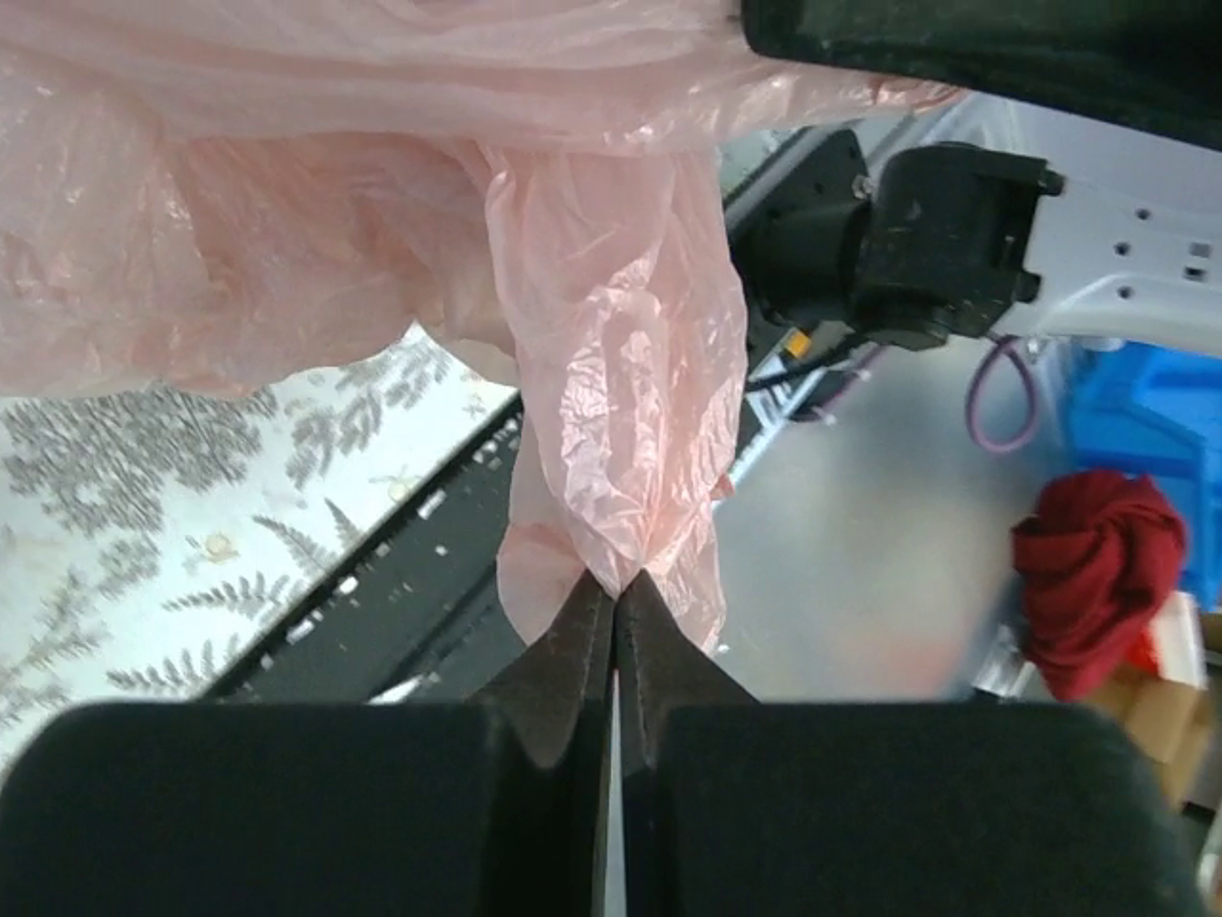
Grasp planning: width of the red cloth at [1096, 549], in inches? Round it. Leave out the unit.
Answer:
5
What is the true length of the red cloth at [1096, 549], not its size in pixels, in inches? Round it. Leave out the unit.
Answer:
7
